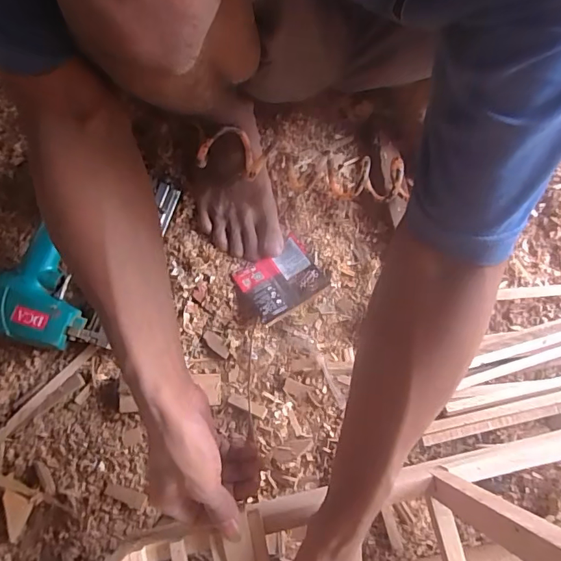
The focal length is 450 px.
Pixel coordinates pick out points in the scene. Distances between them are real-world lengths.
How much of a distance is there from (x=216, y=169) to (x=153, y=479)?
343 millimetres

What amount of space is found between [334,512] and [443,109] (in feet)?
0.95

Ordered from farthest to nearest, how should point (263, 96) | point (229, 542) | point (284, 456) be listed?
point (284, 456), point (263, 96), point (229, 542)

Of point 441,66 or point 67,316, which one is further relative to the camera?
point 67,316

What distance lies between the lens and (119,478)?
50.3 cm

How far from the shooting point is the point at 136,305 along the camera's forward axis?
0.34 m

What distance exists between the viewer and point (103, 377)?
0.53 m

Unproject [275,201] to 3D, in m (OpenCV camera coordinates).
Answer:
(-0.006, -0.099, 0.571)

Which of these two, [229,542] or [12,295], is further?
[12,295]

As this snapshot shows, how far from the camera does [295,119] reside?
1.947 ft

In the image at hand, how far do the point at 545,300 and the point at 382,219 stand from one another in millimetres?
220

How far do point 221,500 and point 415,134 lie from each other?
45.9 centimetres

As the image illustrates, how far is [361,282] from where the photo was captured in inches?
21.89

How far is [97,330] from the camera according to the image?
0.51 meters

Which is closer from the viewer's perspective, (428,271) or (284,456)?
(428,271)

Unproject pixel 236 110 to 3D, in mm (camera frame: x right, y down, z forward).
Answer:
(-49, -189, 504)

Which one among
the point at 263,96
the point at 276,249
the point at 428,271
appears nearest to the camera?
the point at 428,271

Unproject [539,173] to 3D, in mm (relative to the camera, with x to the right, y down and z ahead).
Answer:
(140, -58, 244)

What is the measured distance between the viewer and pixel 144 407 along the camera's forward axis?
33.7 cm

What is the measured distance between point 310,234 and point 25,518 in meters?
0.45

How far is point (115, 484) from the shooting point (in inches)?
19.73

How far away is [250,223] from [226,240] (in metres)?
0.04

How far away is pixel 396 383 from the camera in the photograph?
1.026 ft
